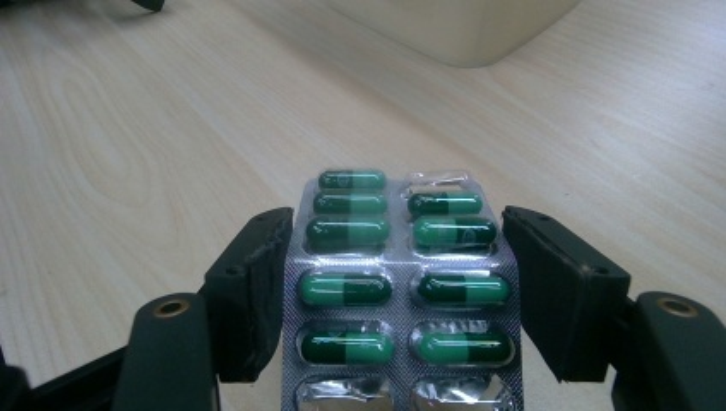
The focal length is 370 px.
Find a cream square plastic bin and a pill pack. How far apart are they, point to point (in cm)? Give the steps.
Cream square plastic bin: at (468, 31), depth ≈ 19.7 cm
Pill pack: at (401, 324), depth ≈ 7.6 cm
Offset in the image plane ≈ 12.6 cm
Depth offset = 19.7 − 7.6 = 12.1 cm
Distance = √(offset in the image plane² + depth offset²) = √(12.6² + 12.1²) = 17.5 cm
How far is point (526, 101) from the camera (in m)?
0.195
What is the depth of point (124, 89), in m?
0.218
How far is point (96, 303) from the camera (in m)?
0.140
